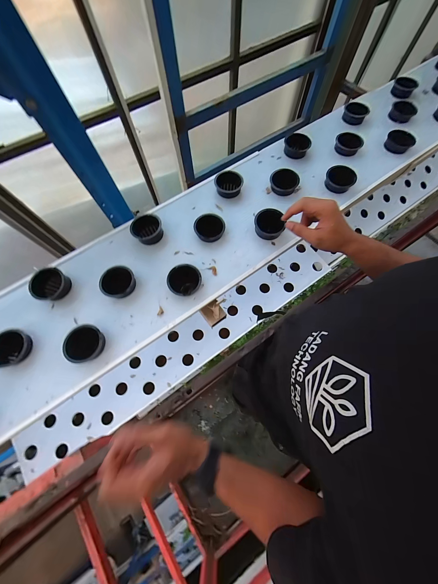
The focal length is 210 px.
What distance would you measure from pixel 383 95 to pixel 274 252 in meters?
0.697

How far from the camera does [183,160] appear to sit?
1126 mm

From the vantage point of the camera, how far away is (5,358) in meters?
0.427

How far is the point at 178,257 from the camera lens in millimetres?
526

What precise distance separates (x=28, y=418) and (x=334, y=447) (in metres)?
0.530

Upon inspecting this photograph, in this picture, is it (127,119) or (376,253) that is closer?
(376,253)

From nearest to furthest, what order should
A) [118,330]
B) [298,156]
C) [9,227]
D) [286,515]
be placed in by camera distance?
[286,515], [118,330], [298,156], [9,227]

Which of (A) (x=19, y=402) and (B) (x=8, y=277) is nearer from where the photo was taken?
(A) (x=19, y=402)

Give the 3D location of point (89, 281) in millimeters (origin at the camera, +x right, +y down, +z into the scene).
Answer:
(-302, -25, 499)

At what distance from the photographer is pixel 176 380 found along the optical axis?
114.2 cm

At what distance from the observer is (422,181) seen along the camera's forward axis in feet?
5.196

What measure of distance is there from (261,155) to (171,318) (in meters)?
0.533

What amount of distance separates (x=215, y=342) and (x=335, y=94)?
5.881ft

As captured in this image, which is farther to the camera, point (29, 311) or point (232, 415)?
point (232, 415)

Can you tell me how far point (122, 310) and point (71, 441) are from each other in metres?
1.042

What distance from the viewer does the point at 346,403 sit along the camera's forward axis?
0.560 feet

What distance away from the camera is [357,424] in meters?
0.157

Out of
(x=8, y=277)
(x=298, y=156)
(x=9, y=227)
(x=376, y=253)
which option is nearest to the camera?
(x=376, y=253)

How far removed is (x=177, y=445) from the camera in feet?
1.014

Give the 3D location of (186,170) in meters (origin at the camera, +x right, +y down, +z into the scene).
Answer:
(-0.180, -0.669, 1.176)

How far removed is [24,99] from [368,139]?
0.829m

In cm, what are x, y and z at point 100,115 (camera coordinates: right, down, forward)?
(-59.0, -87.6, 106.3)

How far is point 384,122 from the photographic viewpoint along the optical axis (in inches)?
26.52
